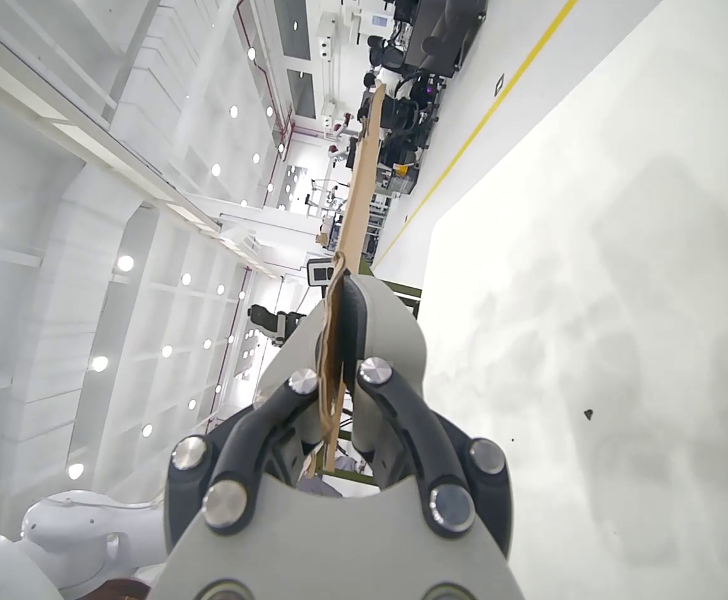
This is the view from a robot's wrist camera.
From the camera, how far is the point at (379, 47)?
277 centimeters
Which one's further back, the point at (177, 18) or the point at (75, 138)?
The point at (177, 18)
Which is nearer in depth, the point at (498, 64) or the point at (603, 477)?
The point at (603, 477)
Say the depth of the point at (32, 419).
324 centimeters
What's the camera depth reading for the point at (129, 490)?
453 centimeters
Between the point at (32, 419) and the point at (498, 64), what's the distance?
611 centimeters
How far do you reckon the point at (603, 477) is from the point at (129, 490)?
665 centimeters
